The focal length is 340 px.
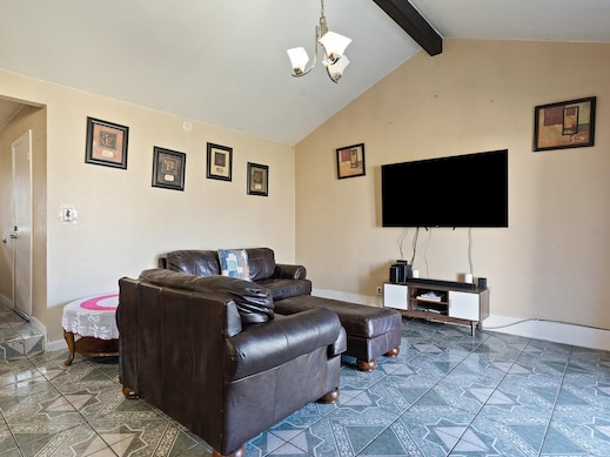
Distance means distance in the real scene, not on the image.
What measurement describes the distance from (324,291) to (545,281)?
9.51 feet

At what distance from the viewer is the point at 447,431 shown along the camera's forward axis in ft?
6.72

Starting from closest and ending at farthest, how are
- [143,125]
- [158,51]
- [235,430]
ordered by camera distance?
[235,430], [158,51], [143,125]

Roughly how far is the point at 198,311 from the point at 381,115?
4.19 m

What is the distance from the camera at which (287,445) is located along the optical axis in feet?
6.06

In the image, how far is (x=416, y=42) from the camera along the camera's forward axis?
4.31 m

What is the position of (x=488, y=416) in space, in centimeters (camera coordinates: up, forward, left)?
(-119, 224, -115)

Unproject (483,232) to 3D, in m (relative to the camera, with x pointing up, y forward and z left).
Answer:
(-0.04, 4.16, -2.08)

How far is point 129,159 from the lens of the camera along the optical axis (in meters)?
3.71

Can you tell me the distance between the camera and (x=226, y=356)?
61.6 inches

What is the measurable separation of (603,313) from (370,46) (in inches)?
148

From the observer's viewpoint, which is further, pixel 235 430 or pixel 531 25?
pixel 531 25

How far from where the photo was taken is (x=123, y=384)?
2.28m

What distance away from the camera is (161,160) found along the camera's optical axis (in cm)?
402

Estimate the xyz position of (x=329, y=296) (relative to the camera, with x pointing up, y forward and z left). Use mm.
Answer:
(-1100, 5498, -374)

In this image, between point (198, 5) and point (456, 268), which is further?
point (456, 268)

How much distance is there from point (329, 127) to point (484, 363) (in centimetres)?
391

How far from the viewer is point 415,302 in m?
4.28

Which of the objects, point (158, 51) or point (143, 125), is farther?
point (143, 125)

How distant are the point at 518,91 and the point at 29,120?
5432mm

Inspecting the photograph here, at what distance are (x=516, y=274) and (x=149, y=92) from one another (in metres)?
4.58

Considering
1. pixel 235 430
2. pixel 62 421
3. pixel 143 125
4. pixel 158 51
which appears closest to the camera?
pixel 235 430

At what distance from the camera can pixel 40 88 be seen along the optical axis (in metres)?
3.01
